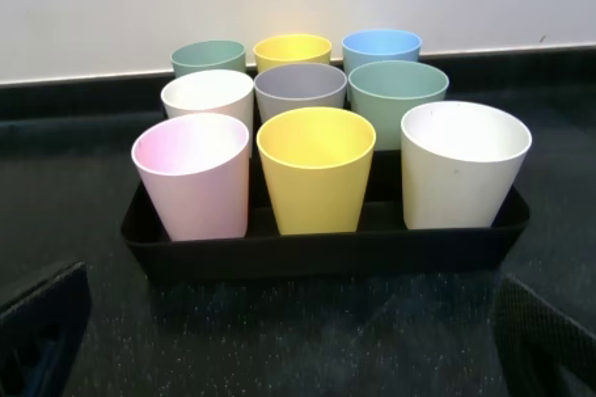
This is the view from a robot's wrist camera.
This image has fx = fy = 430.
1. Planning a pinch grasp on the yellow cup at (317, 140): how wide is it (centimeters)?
6.1 centimeters
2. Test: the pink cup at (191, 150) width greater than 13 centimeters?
no
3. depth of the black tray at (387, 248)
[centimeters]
26.6 centimeters
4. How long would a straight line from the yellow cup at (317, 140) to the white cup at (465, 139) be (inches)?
3.9 inches
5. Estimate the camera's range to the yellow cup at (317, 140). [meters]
0.299 meters
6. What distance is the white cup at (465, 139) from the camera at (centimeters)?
28.6 centimeters
